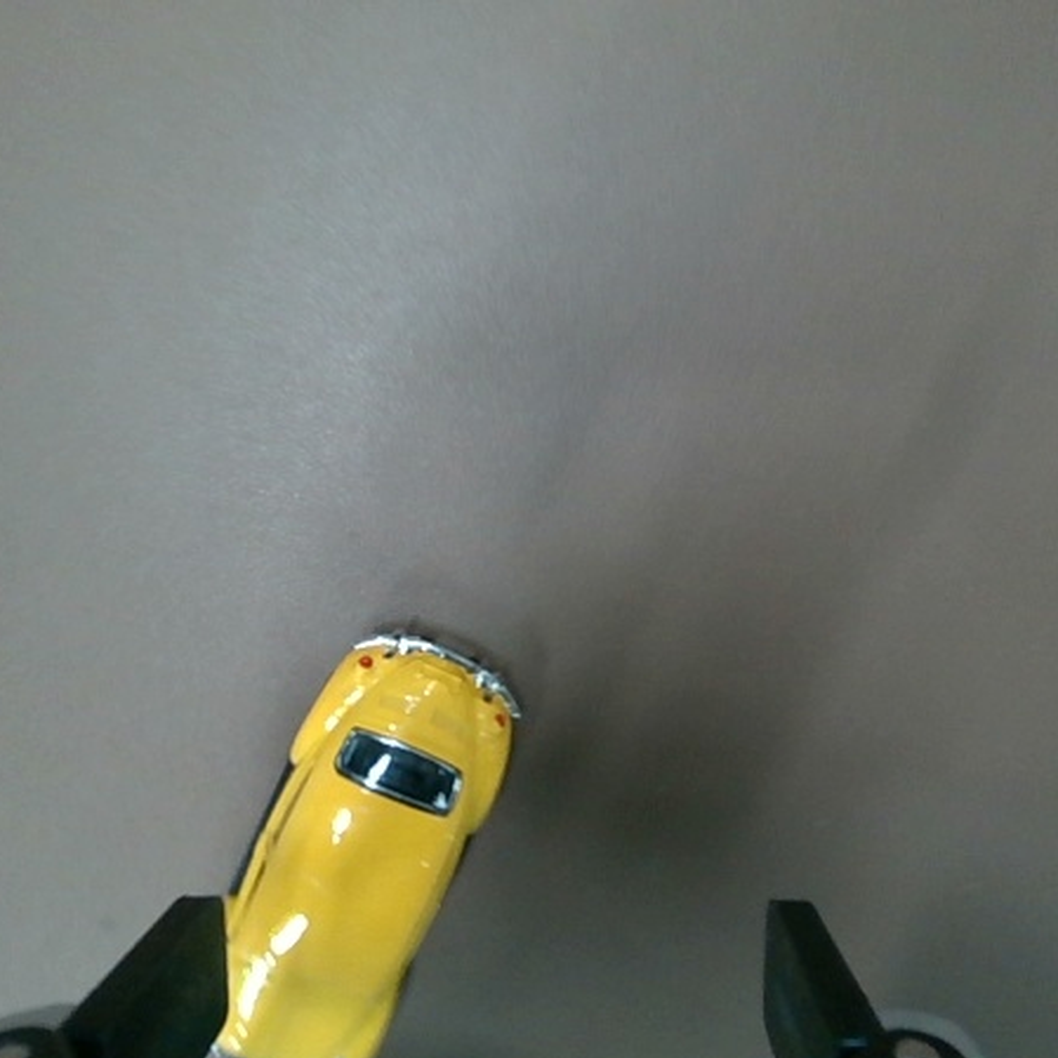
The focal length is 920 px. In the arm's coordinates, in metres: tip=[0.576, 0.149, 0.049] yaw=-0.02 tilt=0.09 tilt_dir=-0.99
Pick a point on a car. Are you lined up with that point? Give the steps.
Car: pixel (368, 854)
Spot straight below the gripper: (501, 795)
Gap right in the image ≈ -0.026 m
Gap up in the image ≈ 0.003 m
Image right, in the arm's axes = (cos(yaw), sin(yaw)) = (cos(-0.02), sin(-0.02)) = (1.000, -0.020)
Image up, in the arm's axes = (-sin(yaw), cos(yaw)) = (0.020, 1.000)
Move = gap right × image right + gap up × image up = -0.026 × (1.000, -0.020) + 0.003 × (0.020, 1.000) = (-0.026, 0.004) m
Target = tip + move = (0.576, 0.149) + (-0.026, 0.004) = (0.550, 0.153) m
Length of the move = √((-0.026)² + 0.004²) = 0.026 m
Lined up (within 0.02 m)? 0.026 ≥ 0.02, so no
